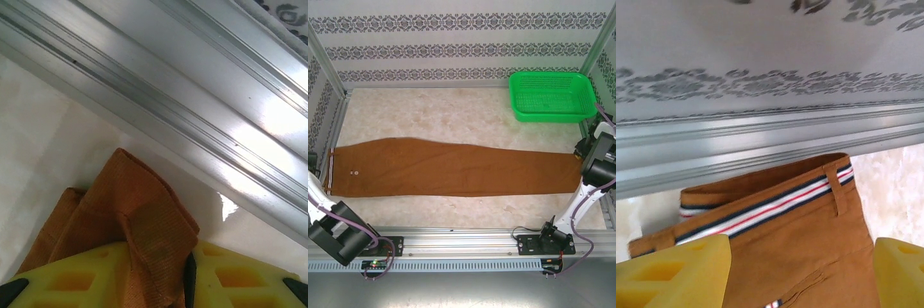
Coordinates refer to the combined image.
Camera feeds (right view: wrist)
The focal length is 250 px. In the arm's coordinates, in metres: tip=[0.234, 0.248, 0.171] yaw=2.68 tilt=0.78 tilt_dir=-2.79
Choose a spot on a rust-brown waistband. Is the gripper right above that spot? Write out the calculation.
Rust-brown waistband: pixel (787, 203)
Going straight down, the gripper lands at: (711, 209)
Error right in the image ≈ 0.067 m
Error up in the image ≈ 0.003 m
Image right, in the arm's axes = (cos(yaw), sin(yaw)) = (cos(2.68), sin(2.68)) = (-0.895, 0.445)
Image up, in the arm's axes = (-sin(yaw), cos(yaw)) = (-0.445, -0.895)
Move = error right × image right + error up × image up = 0.067 × (-0.895, 0.445) + 0.003 × (-0.445, -0.895) = (-0.061, 0.027) m
Goal = tip + move = (0.234, 0.248) + (-0.061, 0.027) = (0.173, 0.275) m
Distance to move = √((-0.061)² + 0.027²) = 0.067 m
Lined up (within 0.02 m)? 0.067 ≥ 0.02, so no
